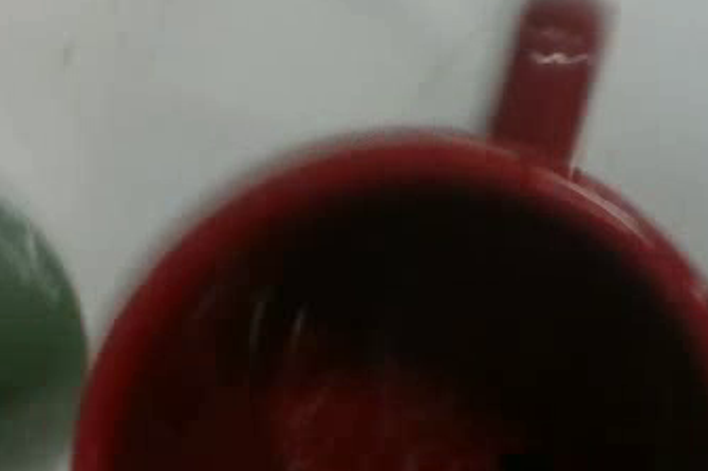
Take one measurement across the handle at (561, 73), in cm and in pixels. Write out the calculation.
Real size ≈ 1.8 cm
Endpoints: (510, 59), (593, 83)
Apparent size = √((593 - 510)² + (83 - 59)²) = 86 px
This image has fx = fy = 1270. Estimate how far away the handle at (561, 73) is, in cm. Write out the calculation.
Distance = focal length · real size / apparent size = 1270 · 1.8 / 86 = 26.6 cm
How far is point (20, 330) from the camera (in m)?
0.244
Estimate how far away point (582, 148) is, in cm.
26.1
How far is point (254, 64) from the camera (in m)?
0.266
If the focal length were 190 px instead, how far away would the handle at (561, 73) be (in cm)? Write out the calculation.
Distance = focal length · real size / apparent size = 190 · 1.8 / 86 = 4.0 cm
